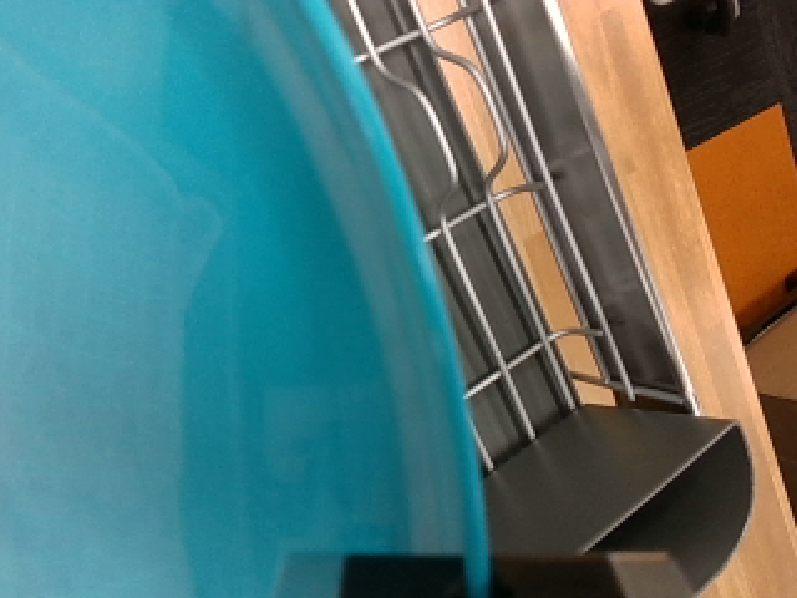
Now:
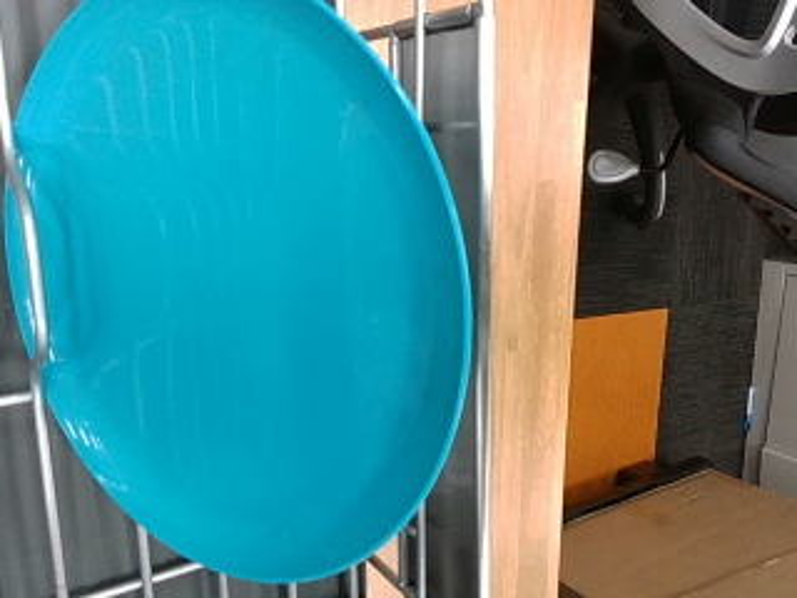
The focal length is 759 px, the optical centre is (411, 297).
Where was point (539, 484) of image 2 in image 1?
[698, 280]
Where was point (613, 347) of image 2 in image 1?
[738, 162]
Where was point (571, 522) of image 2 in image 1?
[753, 339]
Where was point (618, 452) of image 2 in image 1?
[778, 260]
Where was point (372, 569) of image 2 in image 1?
[578, 382]
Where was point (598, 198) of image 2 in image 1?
[670, 22]
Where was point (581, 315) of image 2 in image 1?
[694, 142]
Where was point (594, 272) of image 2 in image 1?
[691, 97]
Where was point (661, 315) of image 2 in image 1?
[775, 112]
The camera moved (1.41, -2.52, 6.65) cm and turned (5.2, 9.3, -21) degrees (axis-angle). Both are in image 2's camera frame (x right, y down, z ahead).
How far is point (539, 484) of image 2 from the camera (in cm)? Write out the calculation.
Match in image 1: (698, 280)
Lens distortion: small
Without the rotation = (698, 280) rotated by (-5.2, -9.3, 21) degrees = (544, 425)
Parallax in y = 425 − 484 = -59 px
Pixels from centre = 425 − 297 = 128 px
Depth = (focal length × move down − pixels from centre × move ahead) / parallax = (759 × (-2.52) − 128 × 6.65) / (-59) = (-1912.68 − 851.2) / (-59) = -2763.88 / (-59) = 46.8 cm
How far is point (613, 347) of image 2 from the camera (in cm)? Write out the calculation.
Match in image 1: (738, 162)
Lens distortion: small
Without the rotation = (738, 162) rotated by (-5.2, -9.3, 21) degrees = (614, 333)
Parallax in y = 333 − 347 = -14 px
Pixels from centre = 333 − 297 = 36 px
Depth = (focal length × move down − pixels from centre × move ahead) / parallax = (759 × (-2.52) − 36 × 6.65) / (-14) = (-1912.68 − 239.4) / (-14) = -2152.08 / (-14) = 153.7 cm
